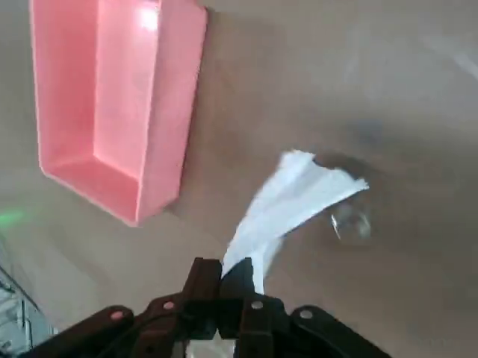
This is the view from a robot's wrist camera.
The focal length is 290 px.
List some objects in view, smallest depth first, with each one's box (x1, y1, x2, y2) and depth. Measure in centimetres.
clear plastic object: [331, 201, 371, 245], 37.4 cm
pink plastic container: [31, 0, 207, 225], 50.3 cm

